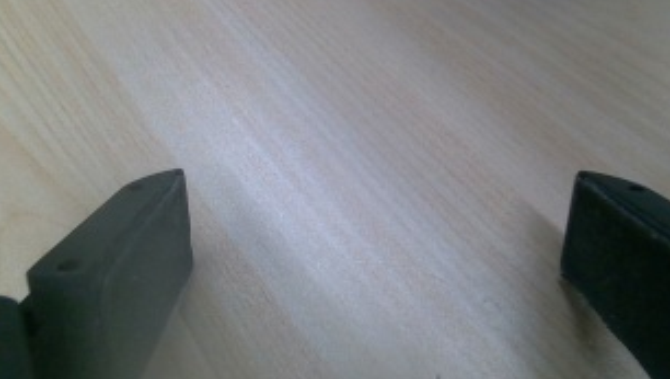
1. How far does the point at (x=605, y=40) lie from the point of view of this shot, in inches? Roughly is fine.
~5 inches
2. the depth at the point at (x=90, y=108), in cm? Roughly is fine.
~12 centimetres
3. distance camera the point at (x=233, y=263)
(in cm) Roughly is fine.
~10 centimetres
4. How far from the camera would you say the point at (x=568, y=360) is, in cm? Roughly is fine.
~9 centimetres
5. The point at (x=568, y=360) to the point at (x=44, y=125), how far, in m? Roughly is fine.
~0.13 metres
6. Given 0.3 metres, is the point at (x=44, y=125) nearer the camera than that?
yes
